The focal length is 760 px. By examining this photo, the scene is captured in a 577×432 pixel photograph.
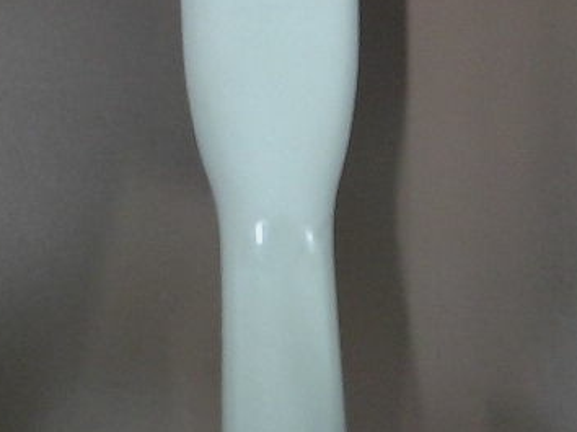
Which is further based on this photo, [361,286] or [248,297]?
[361,286]

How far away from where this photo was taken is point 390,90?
217mm

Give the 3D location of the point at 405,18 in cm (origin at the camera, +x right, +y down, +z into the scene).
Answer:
(3.3, -5.6, 21.8)

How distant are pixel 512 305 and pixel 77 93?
0.449 ft

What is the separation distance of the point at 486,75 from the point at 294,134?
8.6cm

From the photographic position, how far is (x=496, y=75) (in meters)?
0.22

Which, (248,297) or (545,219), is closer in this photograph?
(248,297)

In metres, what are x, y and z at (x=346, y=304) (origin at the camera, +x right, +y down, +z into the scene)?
(0.016, 0.025, 0.214)

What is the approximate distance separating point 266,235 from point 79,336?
84 mm

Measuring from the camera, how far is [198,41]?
15.8 cm

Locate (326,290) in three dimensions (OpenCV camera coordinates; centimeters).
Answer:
(0.8, 1.5, 15.7)

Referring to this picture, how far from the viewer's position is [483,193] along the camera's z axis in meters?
0.22

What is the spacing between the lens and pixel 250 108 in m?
0.16

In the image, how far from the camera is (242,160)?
15.6 centimetres

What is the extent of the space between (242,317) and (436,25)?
0.11m

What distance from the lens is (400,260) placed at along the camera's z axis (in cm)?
21.6

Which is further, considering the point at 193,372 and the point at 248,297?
the point at 193,372

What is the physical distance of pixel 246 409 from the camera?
0.15m

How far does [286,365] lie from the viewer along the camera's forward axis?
5.93 inches
